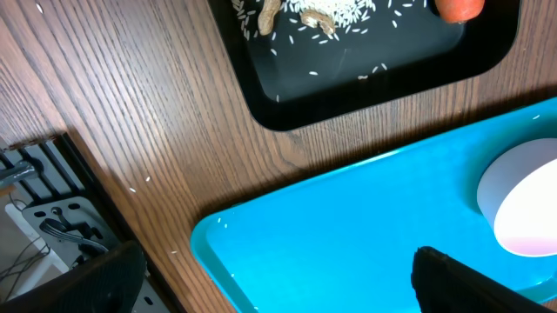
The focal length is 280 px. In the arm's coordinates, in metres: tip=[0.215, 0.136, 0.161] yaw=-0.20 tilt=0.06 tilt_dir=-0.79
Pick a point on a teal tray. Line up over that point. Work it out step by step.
Teal tray: at (306, 250)
Spot straight below the gripper: (269, 107)
Gap right in the picture ≈ 0.042 m
Gap up in the picture ≈ -0.177 m
Picture right, in the arm's axes = (cos(yaw), sin(yaw)) = (cos(-0.20), sin(-0.20)) = (0.980, -0.199)
Picture up, in the arm's axes = (-sin(yaw), cos(yaw)) = (0.199, 0.980)
Move = gap right × picture right + gap up × picture up = 0.042 × (0.980, -0.199) + (-0.177) × (0.199, 0.980) = (0.006, -0.182) m
New position = tip + move = (0.215, 0.136) + (0.006, -0.182) = (0.221, -0.046) m
Length of the move = √(0.006² + (-0.182)²) = 0.182 m
Already lined up (within 0.02 m)? 0.182 ≥ 0.02, so no
